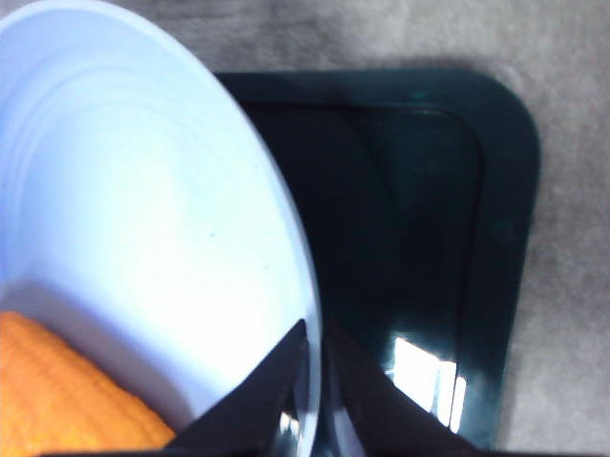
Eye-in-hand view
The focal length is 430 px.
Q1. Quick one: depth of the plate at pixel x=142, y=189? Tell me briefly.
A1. 6.2 inches.

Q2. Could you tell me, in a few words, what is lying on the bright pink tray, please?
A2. The tray is dark, not pink.

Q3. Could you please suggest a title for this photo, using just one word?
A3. Tableware

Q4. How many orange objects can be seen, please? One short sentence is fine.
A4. There is one orange object.

